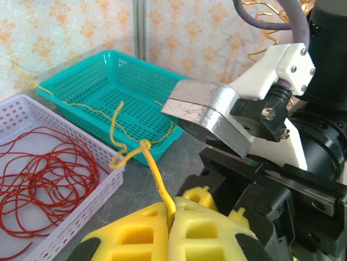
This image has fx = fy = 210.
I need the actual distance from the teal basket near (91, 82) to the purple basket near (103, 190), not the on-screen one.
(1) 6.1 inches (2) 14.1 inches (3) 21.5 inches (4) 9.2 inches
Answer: 2
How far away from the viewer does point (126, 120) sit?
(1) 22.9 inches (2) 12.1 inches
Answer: 1
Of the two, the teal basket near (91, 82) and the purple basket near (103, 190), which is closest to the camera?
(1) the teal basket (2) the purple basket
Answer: 2
